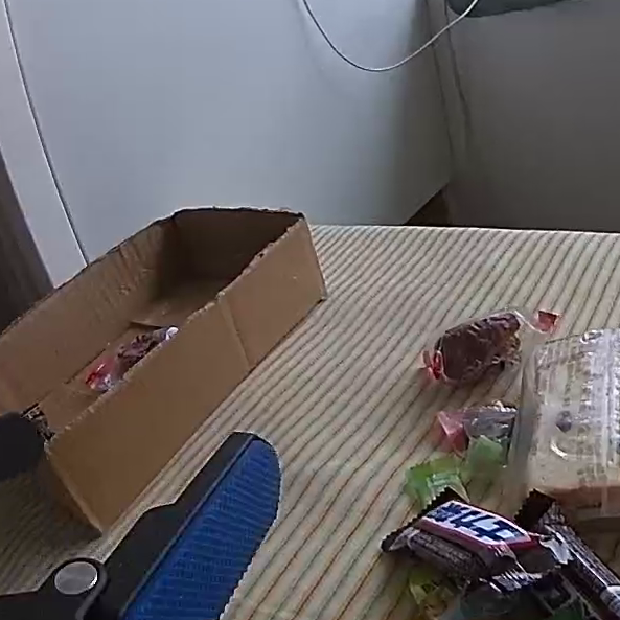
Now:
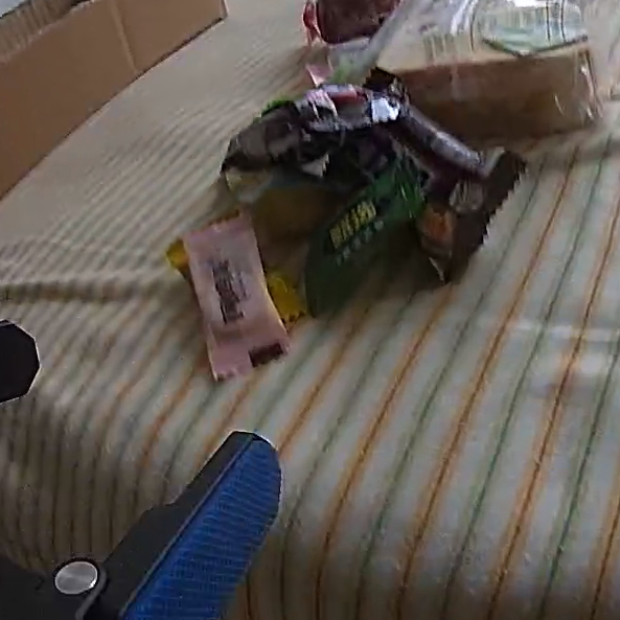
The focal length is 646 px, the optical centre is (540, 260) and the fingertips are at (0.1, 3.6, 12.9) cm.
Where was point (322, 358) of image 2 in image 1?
out of view
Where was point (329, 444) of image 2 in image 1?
out of view
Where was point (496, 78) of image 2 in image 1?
out of view
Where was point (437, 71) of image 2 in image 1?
[589, 492]
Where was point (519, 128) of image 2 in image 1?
out of view
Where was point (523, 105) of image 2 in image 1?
out of view
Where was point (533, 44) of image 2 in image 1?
out of view
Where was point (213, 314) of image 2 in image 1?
out of view
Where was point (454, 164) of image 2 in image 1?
out of view
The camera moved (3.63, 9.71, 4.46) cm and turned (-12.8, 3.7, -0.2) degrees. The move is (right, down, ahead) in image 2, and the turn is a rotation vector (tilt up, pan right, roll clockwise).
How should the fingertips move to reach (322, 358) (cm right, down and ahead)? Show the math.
Same point in image 1: out of view, so can't triangulate
Depth by eye ≈ 15.3 cm
Right of the camera ≈ -5.4 cm
Down from the camera ≈ 2.4 cm
From the fingertips = (right, down, depth) - fingertips = (-5.4, 2.4, 15.3) - (0.1, 3.6, 12.9) = (-5.5, -1.2, 2.4) cm
Between the fingers? no
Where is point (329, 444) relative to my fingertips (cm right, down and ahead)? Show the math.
Same point in image 1: out of view, so can't triangulate
Depth by eye ≈ 13.4 cm
Right of the camera ≈ -4.7 cm
Down from the camera ≈ 4.1 cm
From the fingertips = (right, down, depth) - fingertips = (-4.7, 4.1, 13.4) - (0.1, 3.6, 12.9) = (-4.8, 0.5, 0.5) cm
Between the fingers? maybe
